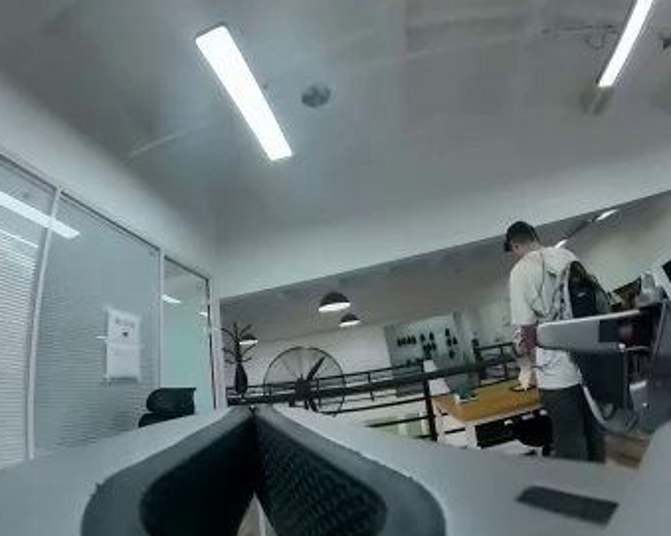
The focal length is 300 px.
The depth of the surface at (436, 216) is 3.22 m.
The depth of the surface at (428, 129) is 3.57 m.
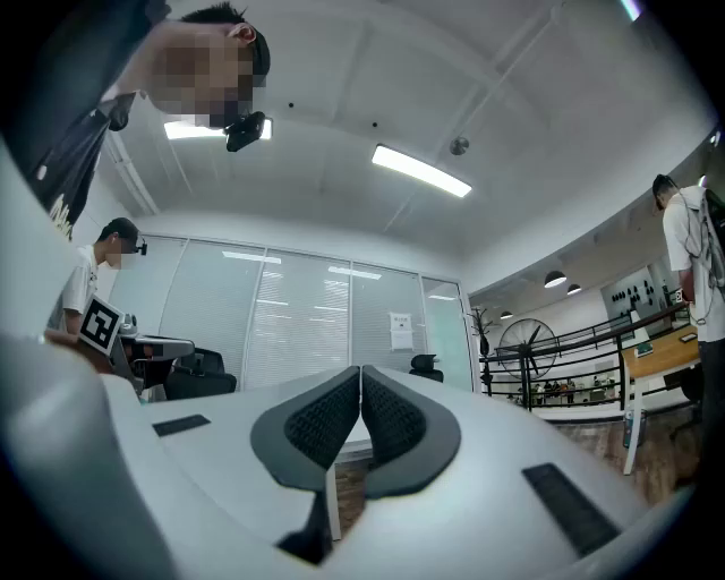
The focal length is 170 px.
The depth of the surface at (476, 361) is 2.36 m.
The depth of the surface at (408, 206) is 2.76 m.
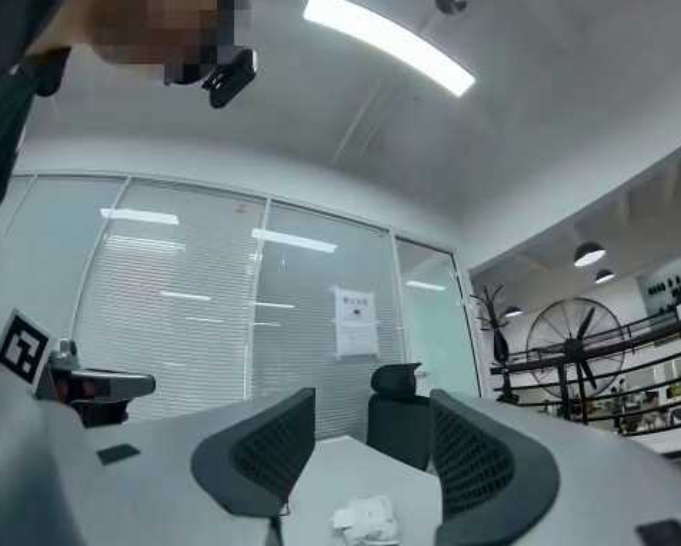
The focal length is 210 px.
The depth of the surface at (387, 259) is 1.79 m.
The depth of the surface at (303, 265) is 1.48 m.
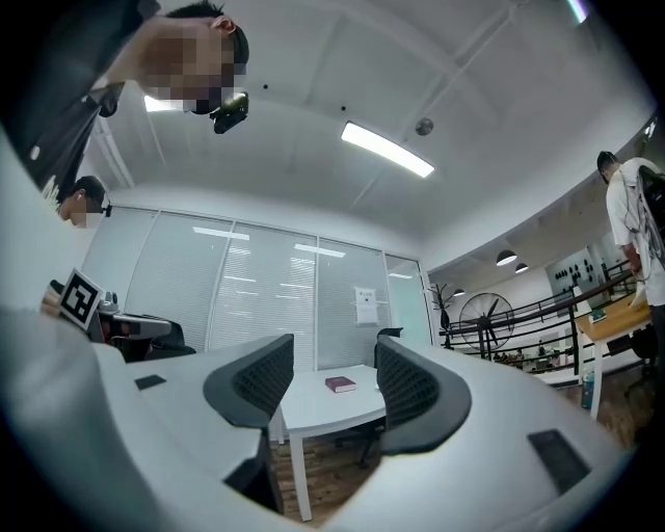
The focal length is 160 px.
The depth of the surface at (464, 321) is 1.74 m.
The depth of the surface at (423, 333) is 2.24 m.
